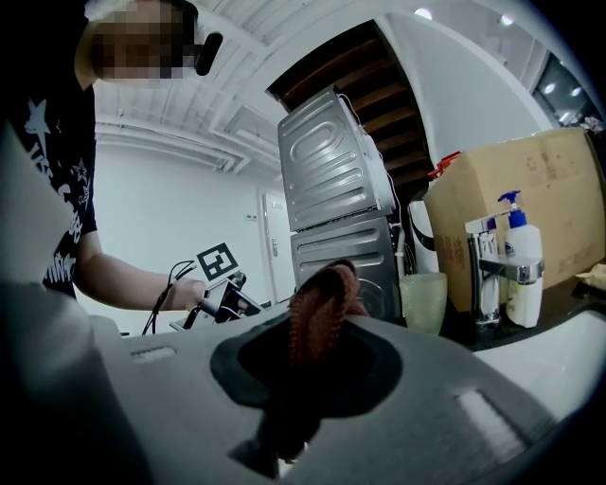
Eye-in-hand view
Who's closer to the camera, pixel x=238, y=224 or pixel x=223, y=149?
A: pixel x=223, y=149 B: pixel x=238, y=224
A
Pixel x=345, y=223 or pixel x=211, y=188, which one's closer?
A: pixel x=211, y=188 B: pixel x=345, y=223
B
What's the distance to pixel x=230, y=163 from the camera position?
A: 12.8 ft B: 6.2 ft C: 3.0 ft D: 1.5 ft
B
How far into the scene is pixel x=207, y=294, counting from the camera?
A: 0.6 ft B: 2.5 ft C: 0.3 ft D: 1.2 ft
A
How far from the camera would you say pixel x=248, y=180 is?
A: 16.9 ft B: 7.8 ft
B
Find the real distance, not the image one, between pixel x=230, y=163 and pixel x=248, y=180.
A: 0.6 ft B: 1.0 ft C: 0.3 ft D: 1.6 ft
D
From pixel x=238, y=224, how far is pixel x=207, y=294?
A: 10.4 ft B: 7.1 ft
B
